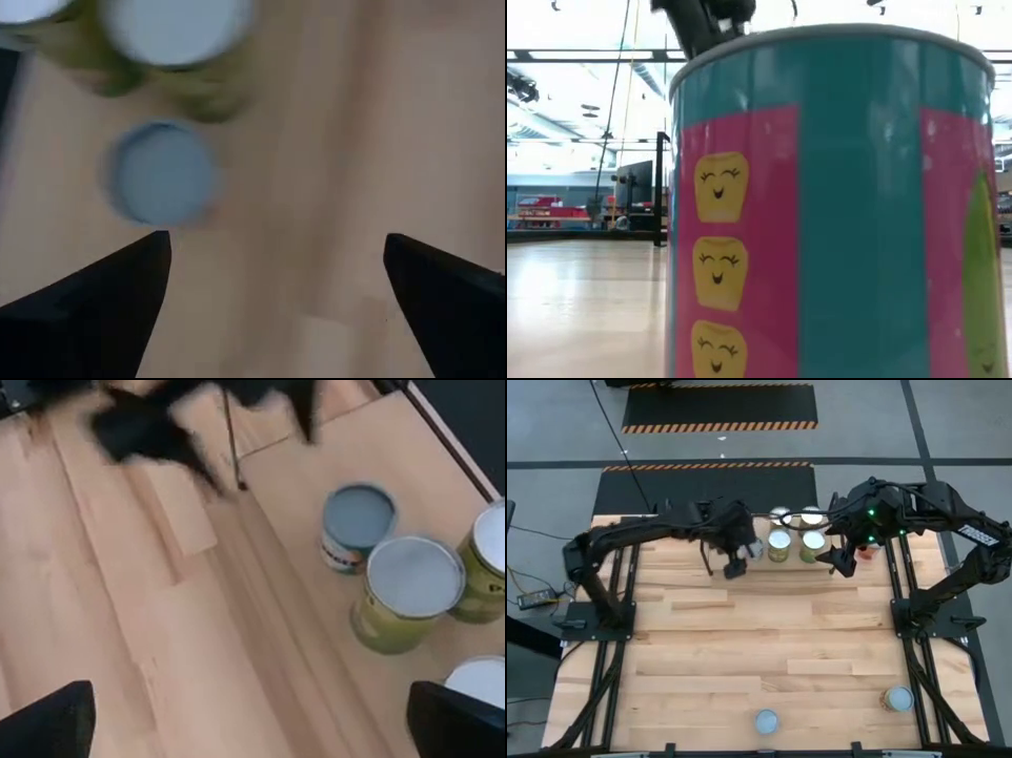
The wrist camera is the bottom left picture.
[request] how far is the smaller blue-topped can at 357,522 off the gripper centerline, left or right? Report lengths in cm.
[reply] right 11.3
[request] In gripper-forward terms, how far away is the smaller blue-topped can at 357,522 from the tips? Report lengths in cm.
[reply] 32.3
